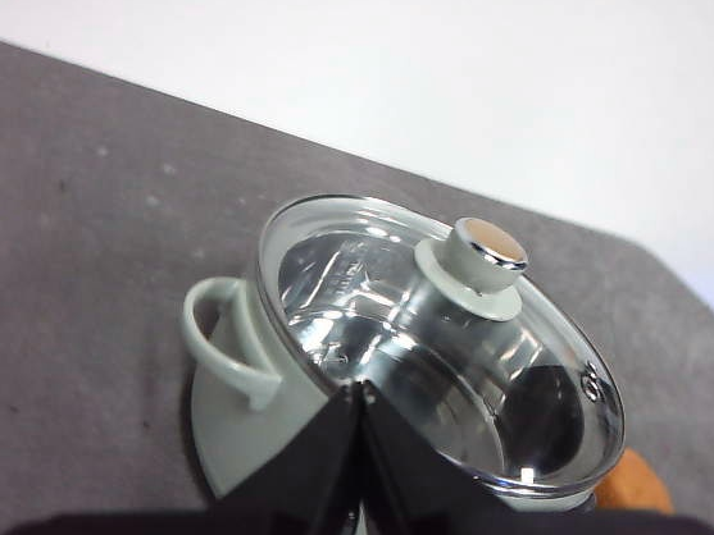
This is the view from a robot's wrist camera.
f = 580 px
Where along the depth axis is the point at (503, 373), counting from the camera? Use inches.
17.3
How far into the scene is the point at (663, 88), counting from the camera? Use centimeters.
98.8
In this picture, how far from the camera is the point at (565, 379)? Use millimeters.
396
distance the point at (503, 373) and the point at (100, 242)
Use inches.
13.2
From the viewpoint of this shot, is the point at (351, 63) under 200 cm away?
yes
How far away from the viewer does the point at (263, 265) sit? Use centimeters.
30.2
